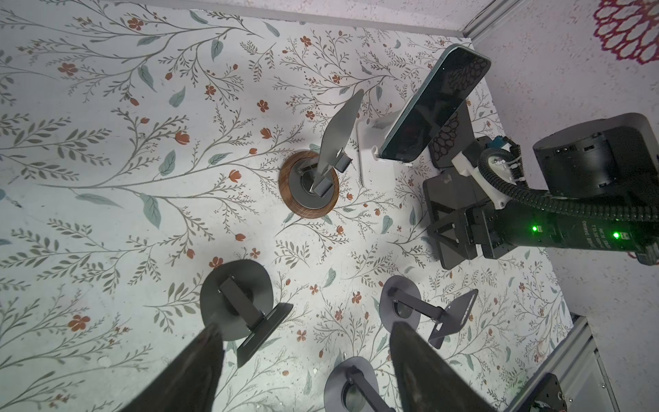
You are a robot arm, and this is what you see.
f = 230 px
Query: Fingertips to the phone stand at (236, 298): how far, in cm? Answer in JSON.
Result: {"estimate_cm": 17.4}
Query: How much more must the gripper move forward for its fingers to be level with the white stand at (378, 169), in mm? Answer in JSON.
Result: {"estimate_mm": 306}
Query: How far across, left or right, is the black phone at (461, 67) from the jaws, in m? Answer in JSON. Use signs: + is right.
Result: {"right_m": 0.173}
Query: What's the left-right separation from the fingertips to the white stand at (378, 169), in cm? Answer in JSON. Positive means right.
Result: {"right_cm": 11.9}
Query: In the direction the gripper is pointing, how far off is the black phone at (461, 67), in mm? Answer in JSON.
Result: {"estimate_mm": 231}
